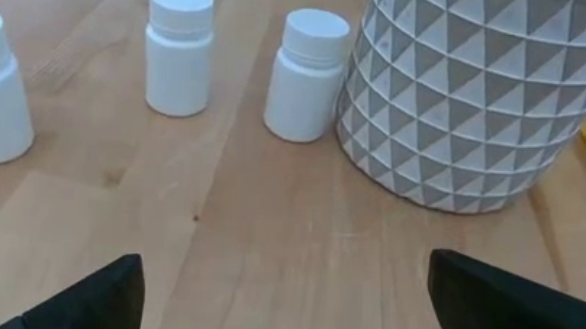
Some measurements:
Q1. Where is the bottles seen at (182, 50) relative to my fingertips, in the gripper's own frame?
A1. 1.7 inches left, 1.5 inches up and 6.8 inches forward

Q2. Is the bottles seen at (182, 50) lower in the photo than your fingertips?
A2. Nope

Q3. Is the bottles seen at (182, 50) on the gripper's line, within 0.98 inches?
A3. Nope

